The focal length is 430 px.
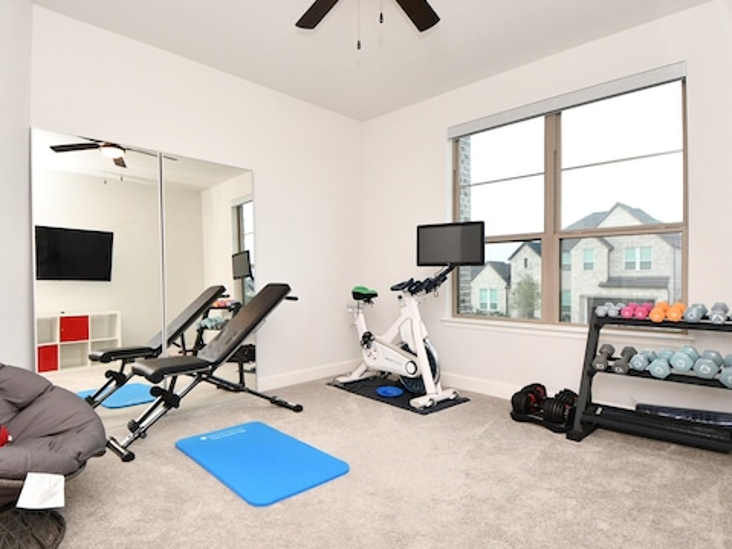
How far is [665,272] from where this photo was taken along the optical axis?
10.3ft

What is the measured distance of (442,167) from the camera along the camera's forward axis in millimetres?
4229

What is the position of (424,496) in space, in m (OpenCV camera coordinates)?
(0.27, 1.06, 2.09)

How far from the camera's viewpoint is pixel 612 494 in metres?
2.13

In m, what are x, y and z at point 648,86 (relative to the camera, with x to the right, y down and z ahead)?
(1.94, -1.29, 3.09)

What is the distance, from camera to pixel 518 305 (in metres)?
3.86

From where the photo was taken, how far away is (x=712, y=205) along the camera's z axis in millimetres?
2875

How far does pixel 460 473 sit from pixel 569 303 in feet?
6.09

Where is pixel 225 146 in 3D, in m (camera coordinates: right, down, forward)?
(-1.24, -1.13, 3.75)

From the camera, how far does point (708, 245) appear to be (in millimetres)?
2889

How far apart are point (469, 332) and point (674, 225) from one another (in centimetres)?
174

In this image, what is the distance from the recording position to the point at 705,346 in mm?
2882

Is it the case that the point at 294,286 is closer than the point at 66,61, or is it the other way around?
the point at 66,61

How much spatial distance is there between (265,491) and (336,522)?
41 centimetres

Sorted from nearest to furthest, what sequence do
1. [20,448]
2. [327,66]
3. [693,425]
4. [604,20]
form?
[20,448], [693,425], [604,20], [327,66]

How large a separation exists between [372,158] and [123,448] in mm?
3672

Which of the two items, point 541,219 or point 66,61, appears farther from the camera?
point 541,219

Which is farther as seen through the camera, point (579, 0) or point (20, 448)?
point (579, 0)

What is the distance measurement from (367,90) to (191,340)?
2.79m

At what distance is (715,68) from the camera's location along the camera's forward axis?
2846 mm

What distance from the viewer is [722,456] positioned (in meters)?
2.60

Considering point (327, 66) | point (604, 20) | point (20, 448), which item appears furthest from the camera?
point (327, 66)

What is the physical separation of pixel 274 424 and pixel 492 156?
2.99 meters
